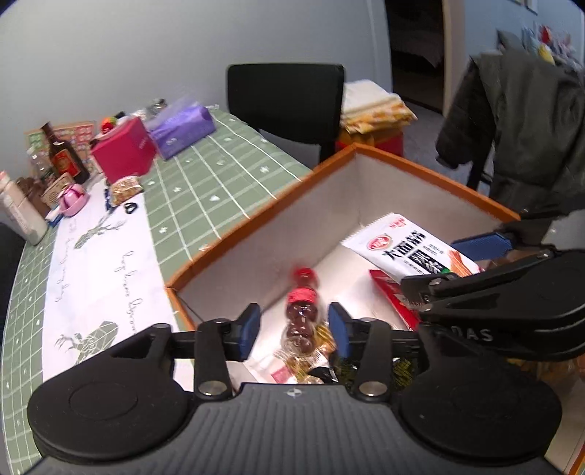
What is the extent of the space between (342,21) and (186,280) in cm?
118.6

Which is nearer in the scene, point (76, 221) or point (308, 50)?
point (76, 221)

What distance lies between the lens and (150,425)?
42mm

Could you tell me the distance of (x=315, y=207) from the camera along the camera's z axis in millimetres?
253

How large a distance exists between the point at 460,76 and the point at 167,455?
2.381 m

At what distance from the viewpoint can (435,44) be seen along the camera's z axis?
6.367 ft

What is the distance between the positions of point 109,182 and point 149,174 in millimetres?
119

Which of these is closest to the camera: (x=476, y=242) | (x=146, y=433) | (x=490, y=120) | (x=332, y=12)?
(x=146, y=433)

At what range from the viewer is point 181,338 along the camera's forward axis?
92mm

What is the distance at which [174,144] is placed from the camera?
569 mm

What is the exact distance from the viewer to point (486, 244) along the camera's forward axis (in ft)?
0.501

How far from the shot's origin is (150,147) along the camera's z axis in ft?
1.975

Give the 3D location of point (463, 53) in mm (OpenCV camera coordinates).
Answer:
(1270, -1423, 1358)

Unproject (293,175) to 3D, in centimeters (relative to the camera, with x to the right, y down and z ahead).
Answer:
(0.0, -10.8, 42.8)

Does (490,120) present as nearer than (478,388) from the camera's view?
No

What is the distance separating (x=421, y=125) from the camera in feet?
6.065

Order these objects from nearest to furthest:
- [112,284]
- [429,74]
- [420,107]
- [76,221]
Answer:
[112,284]
[76,221]
[420,107]
[429,74]

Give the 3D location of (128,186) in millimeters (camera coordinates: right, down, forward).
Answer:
(-355, -121, 499)

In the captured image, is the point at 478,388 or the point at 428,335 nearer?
the point at 478,388

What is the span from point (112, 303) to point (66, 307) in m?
0.133

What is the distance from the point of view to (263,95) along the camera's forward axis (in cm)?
60.6

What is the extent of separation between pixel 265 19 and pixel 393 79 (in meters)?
2.317

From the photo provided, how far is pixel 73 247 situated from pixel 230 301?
48.7 centimetres
